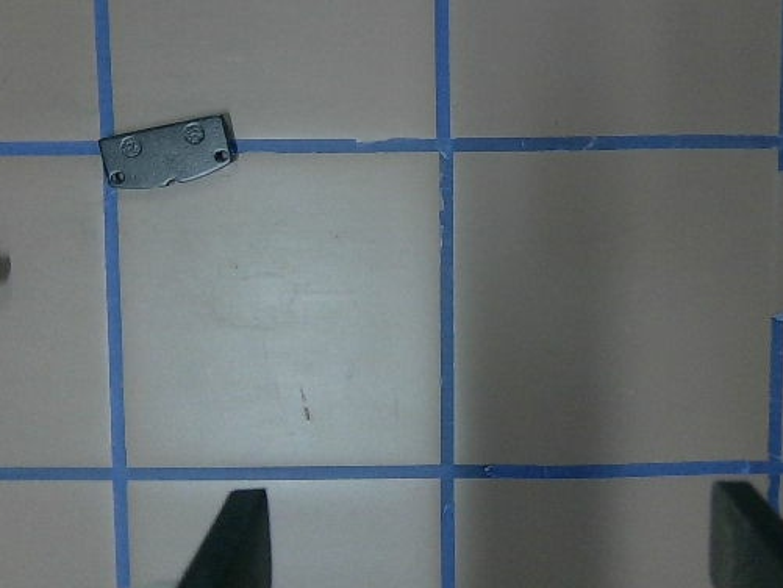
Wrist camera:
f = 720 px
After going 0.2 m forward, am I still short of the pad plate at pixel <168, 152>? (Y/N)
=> Y.
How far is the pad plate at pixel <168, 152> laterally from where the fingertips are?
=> Looks like 19.8 cm to the left.
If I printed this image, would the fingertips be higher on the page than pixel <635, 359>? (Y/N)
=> N.
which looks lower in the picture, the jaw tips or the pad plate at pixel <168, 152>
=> The jaw tips are lower in the picture.
